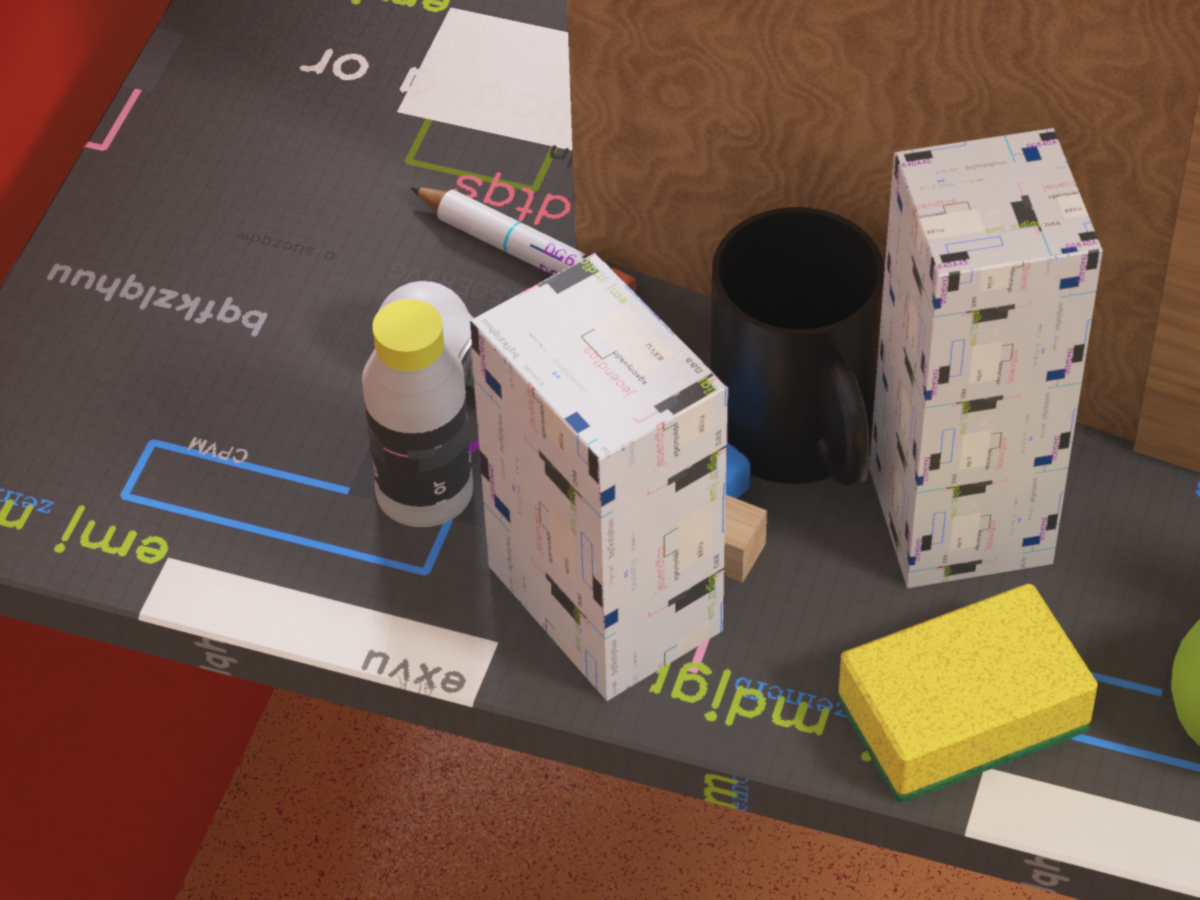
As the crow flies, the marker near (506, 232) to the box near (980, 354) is one foot.
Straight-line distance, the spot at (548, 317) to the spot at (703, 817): three feet.
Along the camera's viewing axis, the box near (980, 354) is four feet out.
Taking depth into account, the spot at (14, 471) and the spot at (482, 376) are one foot apart.
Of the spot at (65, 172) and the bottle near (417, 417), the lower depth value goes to the bottle near (417, 417).
